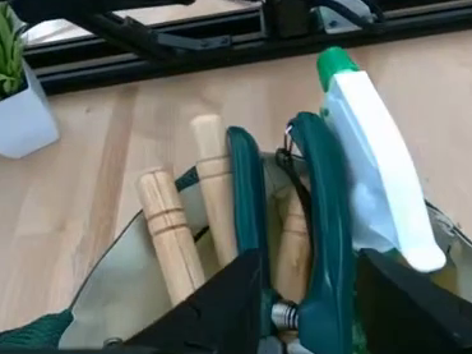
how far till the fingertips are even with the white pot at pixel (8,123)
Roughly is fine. 27 cm
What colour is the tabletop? The tabletop is a light wood brown.
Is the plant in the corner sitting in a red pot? No, the pot is white.
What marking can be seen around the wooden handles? Grooved rings.
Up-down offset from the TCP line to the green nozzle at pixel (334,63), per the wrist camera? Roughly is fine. Up: 5 cm
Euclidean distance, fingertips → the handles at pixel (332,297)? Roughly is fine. 4 cm
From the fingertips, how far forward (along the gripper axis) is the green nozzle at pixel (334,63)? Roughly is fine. 7 cm
